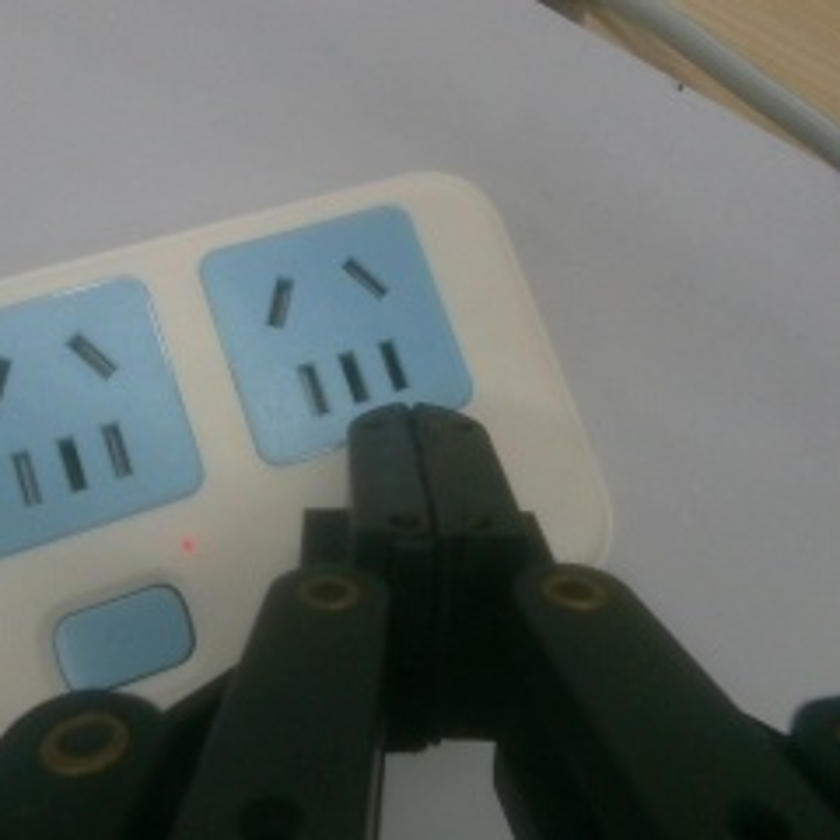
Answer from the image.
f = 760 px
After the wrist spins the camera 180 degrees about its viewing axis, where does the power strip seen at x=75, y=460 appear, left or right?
right
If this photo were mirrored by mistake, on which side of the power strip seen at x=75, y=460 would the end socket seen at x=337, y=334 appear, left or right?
left
